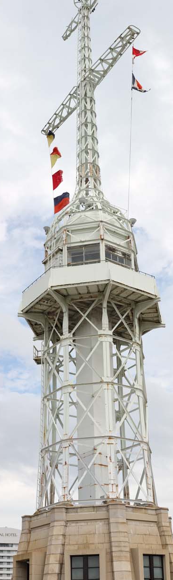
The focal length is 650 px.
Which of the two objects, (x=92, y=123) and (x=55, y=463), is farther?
(x=92, y=123)

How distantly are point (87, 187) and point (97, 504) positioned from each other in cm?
2291

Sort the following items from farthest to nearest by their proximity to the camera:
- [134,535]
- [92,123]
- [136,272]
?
[92,123] > [136,272] > [134,535]

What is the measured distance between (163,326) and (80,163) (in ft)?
46.8

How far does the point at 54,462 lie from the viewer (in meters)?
38.0

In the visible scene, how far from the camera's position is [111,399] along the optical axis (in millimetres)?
36754

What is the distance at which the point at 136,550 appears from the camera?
3175 cm

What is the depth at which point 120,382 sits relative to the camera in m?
43.6

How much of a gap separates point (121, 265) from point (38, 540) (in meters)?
17.3

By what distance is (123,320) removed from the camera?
41044 millimetres

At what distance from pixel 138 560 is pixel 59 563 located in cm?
388

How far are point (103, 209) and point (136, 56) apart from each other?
1216 centimetres

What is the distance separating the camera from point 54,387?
135 feet

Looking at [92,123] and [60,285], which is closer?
[60,285]

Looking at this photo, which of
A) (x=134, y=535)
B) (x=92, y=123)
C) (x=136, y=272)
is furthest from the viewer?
(x=92, y=123)

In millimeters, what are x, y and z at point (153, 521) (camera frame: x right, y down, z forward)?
(3535, 12176, 34059)

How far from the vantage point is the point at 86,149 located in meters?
49.6

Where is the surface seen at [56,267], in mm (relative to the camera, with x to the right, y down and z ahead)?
(-1883, -1382, 40616)

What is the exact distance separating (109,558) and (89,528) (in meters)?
1.74

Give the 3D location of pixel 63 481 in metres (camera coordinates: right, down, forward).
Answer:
(-1.26, 10.43, 35.33)

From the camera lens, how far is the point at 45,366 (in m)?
41.1

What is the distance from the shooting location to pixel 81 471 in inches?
1501
